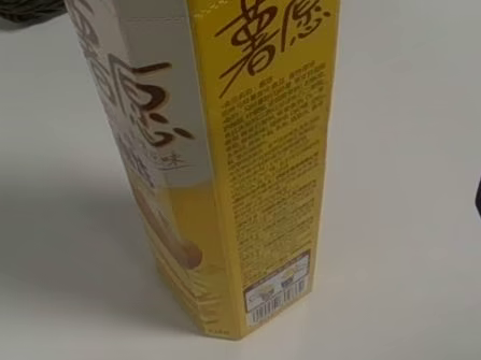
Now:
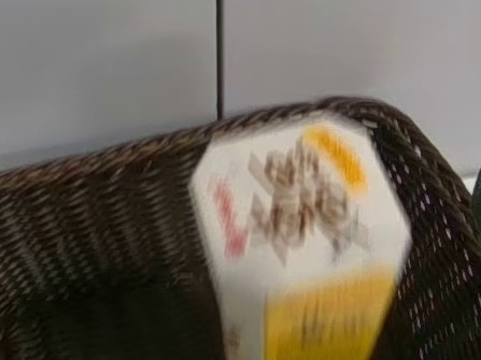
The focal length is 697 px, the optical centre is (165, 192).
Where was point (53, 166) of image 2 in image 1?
out of view
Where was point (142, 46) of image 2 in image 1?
out of view
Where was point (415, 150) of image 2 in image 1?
out of view
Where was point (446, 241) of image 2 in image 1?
out of view
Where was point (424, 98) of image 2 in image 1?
out of view
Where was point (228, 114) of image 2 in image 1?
out of view
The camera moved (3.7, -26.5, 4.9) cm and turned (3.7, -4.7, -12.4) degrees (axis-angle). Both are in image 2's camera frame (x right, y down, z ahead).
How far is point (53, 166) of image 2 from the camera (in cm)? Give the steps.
In image 1: out of view, so can't triangulate
Estimated depth ≈ 41.9 cm
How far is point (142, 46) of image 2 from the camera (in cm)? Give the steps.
In image 1: out of view, so can't triangulate
Estimated depth ≈ 38.7 cm
